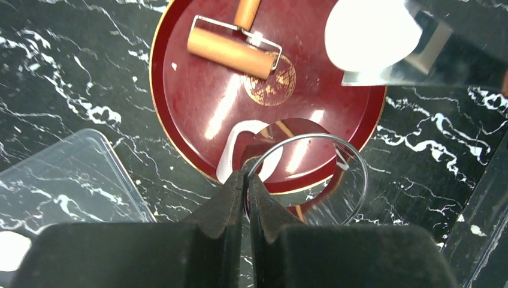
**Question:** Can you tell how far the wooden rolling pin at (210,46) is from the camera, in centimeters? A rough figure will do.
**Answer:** It's 31 centimeters away.

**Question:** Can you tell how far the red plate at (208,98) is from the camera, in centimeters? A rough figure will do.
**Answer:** It's 34 centimeters away.

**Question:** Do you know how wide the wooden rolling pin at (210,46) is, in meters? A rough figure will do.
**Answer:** My estimate is 0.03 meters.

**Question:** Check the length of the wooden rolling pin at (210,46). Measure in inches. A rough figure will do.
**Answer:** 4 inches end to end.

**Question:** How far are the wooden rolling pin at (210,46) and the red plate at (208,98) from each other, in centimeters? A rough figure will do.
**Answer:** Roughly 7 centimeters.

